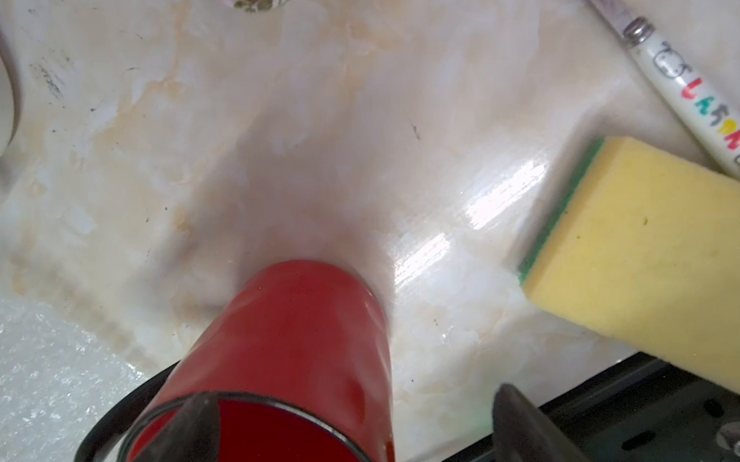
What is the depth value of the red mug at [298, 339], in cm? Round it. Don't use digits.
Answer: thirteen centimetres
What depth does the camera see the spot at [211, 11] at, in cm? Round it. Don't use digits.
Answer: fifteen centimetres
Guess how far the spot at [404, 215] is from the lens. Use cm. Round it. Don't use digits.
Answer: seventeen centimetres
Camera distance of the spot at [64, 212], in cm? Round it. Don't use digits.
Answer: nineteen centimetres
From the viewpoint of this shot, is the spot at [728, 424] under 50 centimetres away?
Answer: yes
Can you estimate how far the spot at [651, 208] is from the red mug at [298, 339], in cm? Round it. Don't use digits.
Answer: fourteen centimetres
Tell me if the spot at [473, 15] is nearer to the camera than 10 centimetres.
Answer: no
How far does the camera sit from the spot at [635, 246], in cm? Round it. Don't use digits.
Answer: fifteen centimetres
